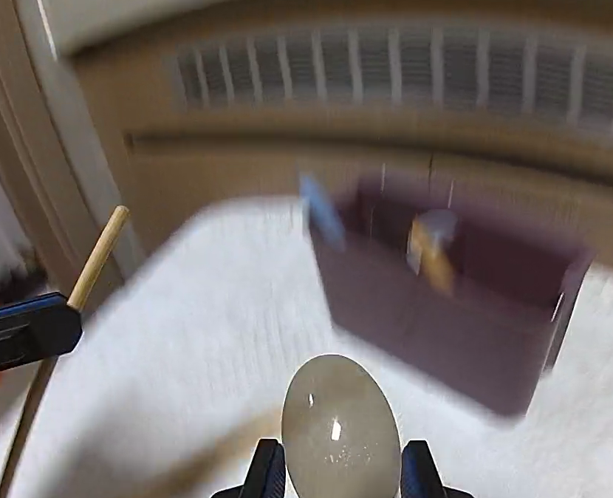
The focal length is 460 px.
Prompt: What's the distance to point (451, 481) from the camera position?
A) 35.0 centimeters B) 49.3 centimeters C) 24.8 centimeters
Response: C)

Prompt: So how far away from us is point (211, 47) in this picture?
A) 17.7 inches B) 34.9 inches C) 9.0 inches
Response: A)

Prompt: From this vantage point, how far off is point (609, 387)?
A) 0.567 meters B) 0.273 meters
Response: B)

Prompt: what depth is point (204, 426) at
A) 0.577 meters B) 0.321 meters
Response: B)

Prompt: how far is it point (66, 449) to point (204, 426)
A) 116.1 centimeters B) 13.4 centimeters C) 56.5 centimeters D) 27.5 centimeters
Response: B)

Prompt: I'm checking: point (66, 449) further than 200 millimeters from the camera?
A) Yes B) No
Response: A)

